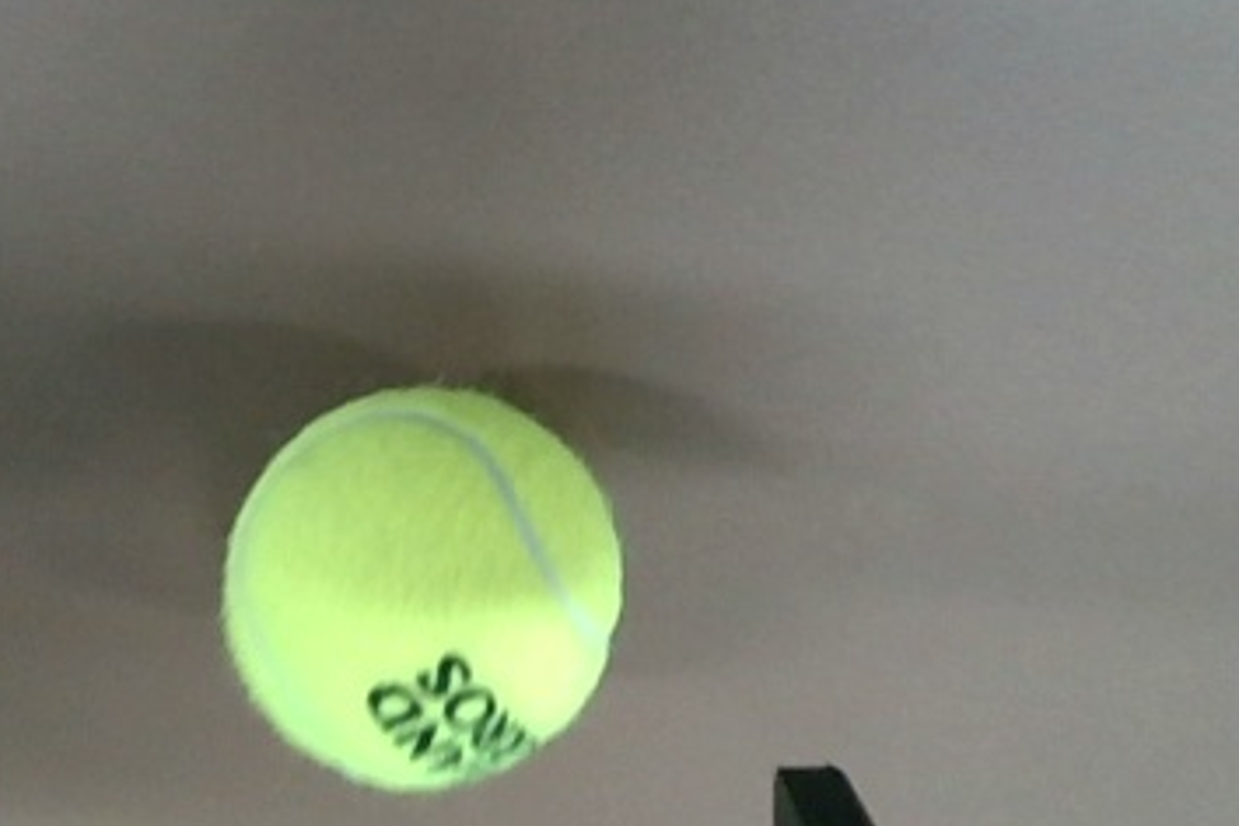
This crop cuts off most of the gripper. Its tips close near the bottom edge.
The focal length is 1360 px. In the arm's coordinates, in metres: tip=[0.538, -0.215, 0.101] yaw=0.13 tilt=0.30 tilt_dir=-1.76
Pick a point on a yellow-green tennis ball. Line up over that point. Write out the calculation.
Yellow-green tennis ball: pixel (425, 561)
Where the gripper would land: (419, 584)
Gap right in the image ≈ 0.001 m
Gap up in the image ≈ 0.003 m
Image right, in the arm's axes = (cos(yaw), sin(yaw)) = (cos(0.13), sin(0.13)) = (0.992, 0.130)
Image up, in the arm's axes = (-sin(yaw), cos(yaw)) = (-0.130, 0.992)
Move = gap right · image right + gap up · image up = 0.001 · (0.992, 0.130) + 0.003 · (-0.130, 0.992) = (0.001, 0.003) m
Goal = tip + move = (0.538, -0.215) + (0.001, 0.003) = (0.539, -0.212) m
Length of the move = √(0.001² + 0.003²) = 0.003 m
Lined up already (within 0.02 m)? 0.003 < 0.02, so yes
